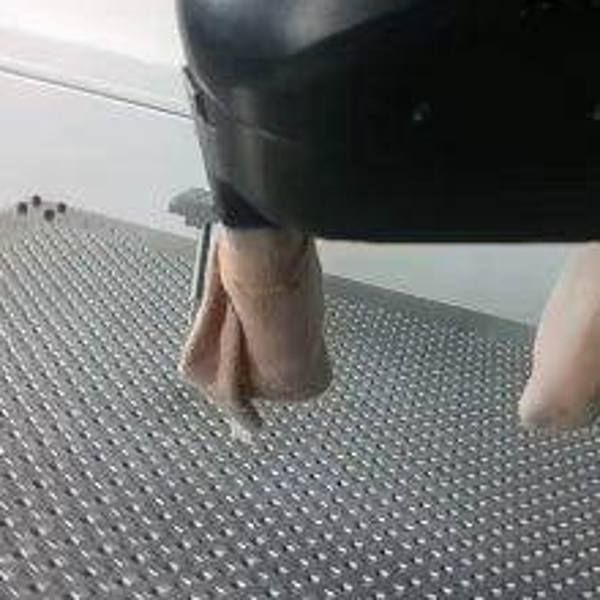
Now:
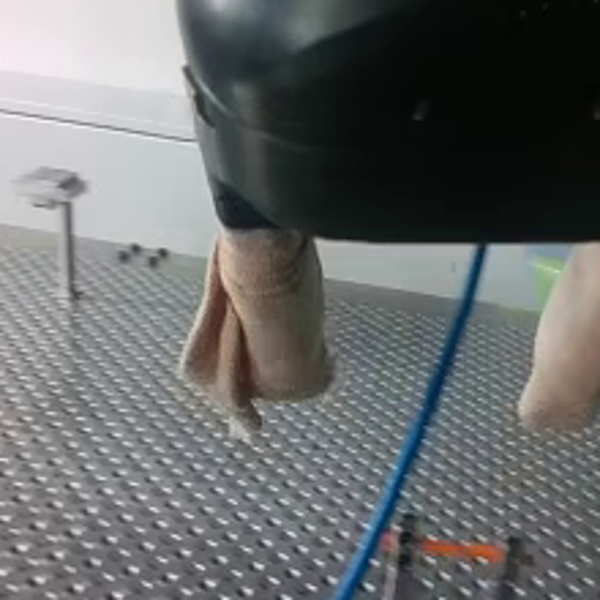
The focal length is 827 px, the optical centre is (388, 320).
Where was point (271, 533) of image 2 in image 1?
[419, 547]
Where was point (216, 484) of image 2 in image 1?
[364, 498]
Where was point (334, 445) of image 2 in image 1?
[455, 468]
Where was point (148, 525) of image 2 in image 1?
[316, 532]
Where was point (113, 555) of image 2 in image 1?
[294, 558]
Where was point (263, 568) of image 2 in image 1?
[419, 580]
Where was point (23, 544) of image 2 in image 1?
[218, 543]
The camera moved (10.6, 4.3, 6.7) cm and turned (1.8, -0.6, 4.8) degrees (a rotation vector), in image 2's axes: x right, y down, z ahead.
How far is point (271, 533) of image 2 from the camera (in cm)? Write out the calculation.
Same point in image 1: (419, 547)
Lens distortion: small
Corrected for the turn = (419, 547) rotated by (-1.8, 0.6, -4.8) degrees = (448, 571)
Parallax in x = 448 − 271 = 177 px
Pixels from centre = 448 − 388 = 60 px
Depth = (focal length × move right − pixels from centre × move ahead) / parallax = (827 × 10.6 − 60 × 6.7) / 177 = (8766.2 − 402) / 177 = 8364.2 / 177 = 47.3 cm
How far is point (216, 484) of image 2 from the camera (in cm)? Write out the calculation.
Same point in image 1: (364, 498)
Lens distortion: small
Corrected for the turn = (364, 498) rotated by (-1.8, 0.6, -4.8) degrees = (389, 526)
Parallax in x = 389 − 216 = 173 px
Pixels from centre = 389 − 388 = 1 px
Depth = (focal length × move right − pixels from centre × move ahead) / parallax = (827 × 10.6 − 1 × 6.7) / 173 = (8766.2 − 6.7) / 173 = 8759.5 / 173 = 50.6 cm
